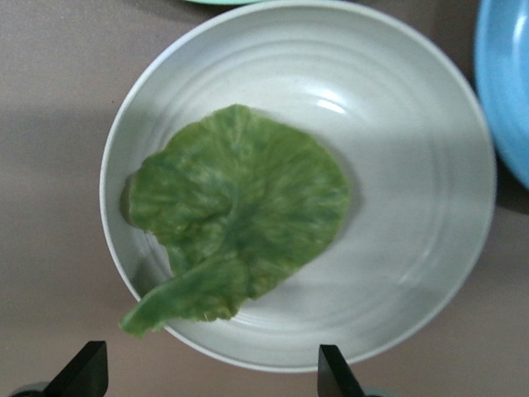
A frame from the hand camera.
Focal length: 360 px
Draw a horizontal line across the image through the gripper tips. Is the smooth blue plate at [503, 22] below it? no
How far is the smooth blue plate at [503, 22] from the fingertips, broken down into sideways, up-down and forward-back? 12.6 cm right, 15.1 cm up, 0.4 cm forward
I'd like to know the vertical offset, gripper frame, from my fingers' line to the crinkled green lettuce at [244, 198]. 7.4 cm up
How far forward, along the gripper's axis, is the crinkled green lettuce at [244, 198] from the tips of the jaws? approx. 3.8 cm
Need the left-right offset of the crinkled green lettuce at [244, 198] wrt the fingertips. 1.5 cm right
